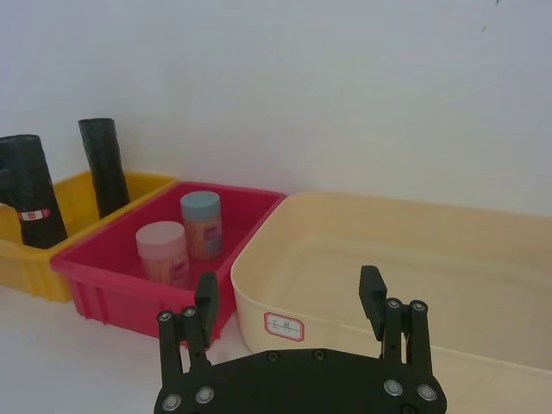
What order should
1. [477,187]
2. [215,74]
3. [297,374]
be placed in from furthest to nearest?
[215,74], [477,187], [297,374]

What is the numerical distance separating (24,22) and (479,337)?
75.2 centimetres

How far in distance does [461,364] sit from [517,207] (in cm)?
27.8

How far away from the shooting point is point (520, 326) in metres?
0.345

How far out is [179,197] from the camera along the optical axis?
0.515m

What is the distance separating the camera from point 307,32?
1.321 feet

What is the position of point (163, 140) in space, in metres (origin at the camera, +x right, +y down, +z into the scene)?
(-0.178, -0.105, 0.529)

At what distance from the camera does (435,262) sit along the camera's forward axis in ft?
1.443

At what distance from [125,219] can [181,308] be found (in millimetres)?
184

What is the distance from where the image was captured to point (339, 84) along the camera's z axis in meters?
0.416

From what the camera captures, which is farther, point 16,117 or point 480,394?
point 16,117

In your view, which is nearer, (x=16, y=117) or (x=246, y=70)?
(x=246, y=70)

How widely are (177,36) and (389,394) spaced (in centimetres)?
48.7

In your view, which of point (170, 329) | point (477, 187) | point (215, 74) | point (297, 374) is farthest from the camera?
point (215, 74)

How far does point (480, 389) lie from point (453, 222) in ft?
0.800

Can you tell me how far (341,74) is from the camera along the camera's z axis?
41.1 centimetres

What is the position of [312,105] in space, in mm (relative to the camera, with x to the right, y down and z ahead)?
(45, -131, 437)

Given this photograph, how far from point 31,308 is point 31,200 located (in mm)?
120

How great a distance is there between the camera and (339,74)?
412 mm

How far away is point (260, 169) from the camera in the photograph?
19.57 inches

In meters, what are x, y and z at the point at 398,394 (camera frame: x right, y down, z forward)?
(0.036, 0.056, 0.100)

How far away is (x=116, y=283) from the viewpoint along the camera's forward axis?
0.301m

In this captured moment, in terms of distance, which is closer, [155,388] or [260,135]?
[155,388]
